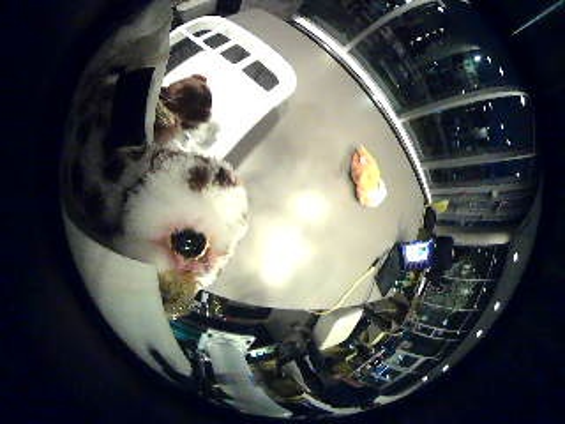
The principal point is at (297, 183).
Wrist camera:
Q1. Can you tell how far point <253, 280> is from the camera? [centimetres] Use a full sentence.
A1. Point <253, 280> has a depth from the camera of 27.7 cm.

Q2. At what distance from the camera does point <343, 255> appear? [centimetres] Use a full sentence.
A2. Looking through the camera, point <343, 255> is about 42.5 cm away.

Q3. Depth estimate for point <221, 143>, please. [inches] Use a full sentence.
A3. The distance from the camera to point <221, 143> is 6.4 in.

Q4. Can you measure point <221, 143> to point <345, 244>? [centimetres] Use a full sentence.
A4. Point <221, 143> and point <345, 244> sit about 47.7 cm from each other.

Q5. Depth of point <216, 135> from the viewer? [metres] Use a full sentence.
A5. Point <216, 135> sits 0.220 m from the camera.

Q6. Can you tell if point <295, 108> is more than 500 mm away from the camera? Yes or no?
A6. no

